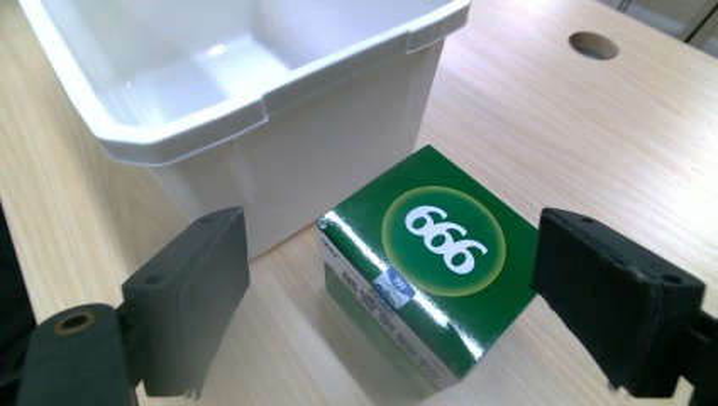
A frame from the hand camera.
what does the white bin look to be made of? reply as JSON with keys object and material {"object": "white bin", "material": "plastic"}
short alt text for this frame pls Gripper over a small box beside a bin
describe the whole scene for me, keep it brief A green box with a white 999-style logo, which reads as 666 from this angle, sits on a light wood-grain tabletop between two dark gripper fingers. An open white bin stands behind it to the left. There's a round hole in the tabletop near the top right.
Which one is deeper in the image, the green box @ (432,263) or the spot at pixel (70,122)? The spot at pixel (70,122)
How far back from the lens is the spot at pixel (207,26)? Approximately 0.337 m
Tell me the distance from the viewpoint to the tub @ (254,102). Approximately 0.131 m
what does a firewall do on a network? It filters traffic in and out according to a set of rules, blocking what isn't allowed.
